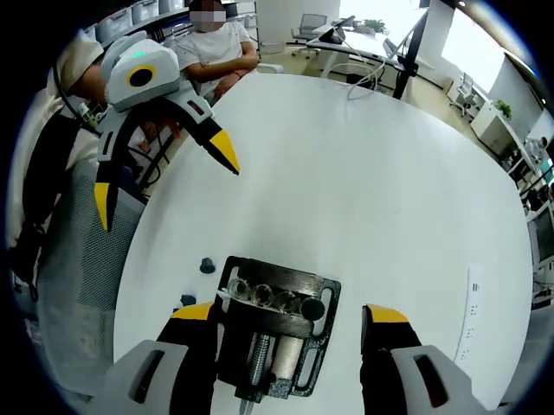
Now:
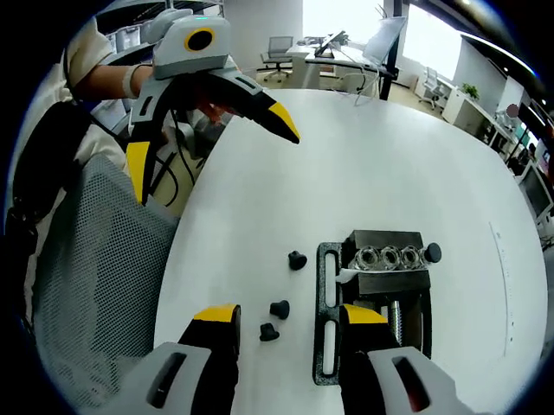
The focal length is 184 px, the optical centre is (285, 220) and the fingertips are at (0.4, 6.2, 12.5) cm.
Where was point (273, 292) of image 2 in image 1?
[184, 286]
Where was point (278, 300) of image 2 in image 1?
[186, 294]
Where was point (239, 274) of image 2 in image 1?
[168, 266]
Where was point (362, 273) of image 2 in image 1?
[232, 299]
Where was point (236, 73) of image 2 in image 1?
[190, 96]
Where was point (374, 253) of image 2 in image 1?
[247, 286]
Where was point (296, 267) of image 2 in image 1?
[205, 271]
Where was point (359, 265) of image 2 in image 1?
[233, 291]
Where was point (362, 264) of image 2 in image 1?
[235, 291]
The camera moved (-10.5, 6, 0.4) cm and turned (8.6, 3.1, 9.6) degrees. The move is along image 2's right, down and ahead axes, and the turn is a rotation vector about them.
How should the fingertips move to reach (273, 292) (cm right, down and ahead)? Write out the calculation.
Match in image 1: (184, 286)
Lens distortion: too large to triangulate
Depth by eye ≈ 17.4 cm
Right of the camera ≈ -1.2 cm
Down from the camera ≈ 7.3 cm
Offset = (right, down, depth) - fingertips = (-1.2, 7.3, 17.4) - (0.4, 6.2, 12.5) = (-1.6, 1.1, 4.9) cm
Would the fingertips close on that exact spot? no
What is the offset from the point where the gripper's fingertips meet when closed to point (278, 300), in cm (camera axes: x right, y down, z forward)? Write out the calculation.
Match in image 1: (186, 294)
Lens distortion: too large to triangulate
Depth by eye ≈ 16.9 cm
Right of the camera ≈ -0.7 cm
Down from the camera ≈ 8.0 cm
Offset = (right, down, depth) - fingertips = (-0.7, 8.0, 16.9) - (0.4, 6.2, 12.5) = (-1.1, 1.8, 4.4) cm
Would the fingertips close on that exact spot? no
